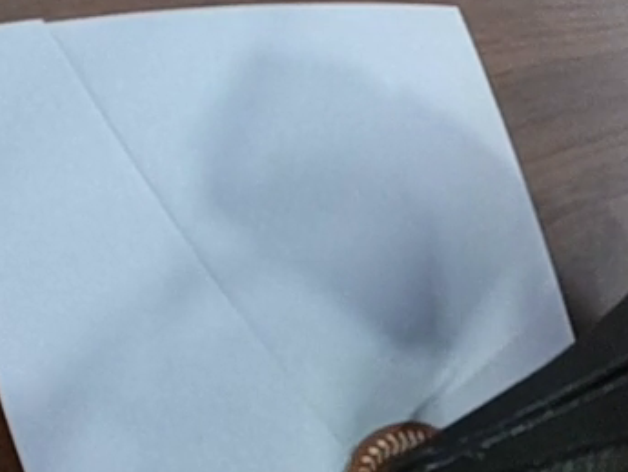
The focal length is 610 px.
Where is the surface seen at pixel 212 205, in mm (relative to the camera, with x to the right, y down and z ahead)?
(-17, -5, 98)

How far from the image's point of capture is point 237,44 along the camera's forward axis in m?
0.108

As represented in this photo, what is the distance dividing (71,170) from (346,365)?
55 mm

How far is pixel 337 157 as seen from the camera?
0.364ft

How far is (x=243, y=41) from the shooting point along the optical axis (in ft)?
0.356

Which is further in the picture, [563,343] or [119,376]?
[563,343]

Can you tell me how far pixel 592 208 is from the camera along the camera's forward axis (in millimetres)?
142

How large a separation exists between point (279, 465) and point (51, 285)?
0.044 m

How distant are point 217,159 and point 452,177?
4.9 centimetres

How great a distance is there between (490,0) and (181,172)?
9.4 cm

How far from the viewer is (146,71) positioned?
99 mm

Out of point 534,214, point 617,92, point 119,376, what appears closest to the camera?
point 119,376

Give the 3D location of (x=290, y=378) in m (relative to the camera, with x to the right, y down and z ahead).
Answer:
(-0.004, 0.023, 0.097)

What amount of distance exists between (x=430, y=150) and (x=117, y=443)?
80 millimetres

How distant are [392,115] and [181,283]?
5.4 cm

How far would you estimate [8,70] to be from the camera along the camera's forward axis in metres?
0.089

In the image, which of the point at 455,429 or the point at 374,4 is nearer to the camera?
the point at 455,429

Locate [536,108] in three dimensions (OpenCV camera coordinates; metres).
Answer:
(0.054, -0.032, 0.141)

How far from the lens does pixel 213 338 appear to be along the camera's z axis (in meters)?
0.093

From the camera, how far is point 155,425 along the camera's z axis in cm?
8.6

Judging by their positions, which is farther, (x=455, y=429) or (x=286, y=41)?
(x=286, y=41)

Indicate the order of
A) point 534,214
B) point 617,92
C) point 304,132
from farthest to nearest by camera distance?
point 617,92
point 534,214
point 304,132

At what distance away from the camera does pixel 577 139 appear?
5.75 inches
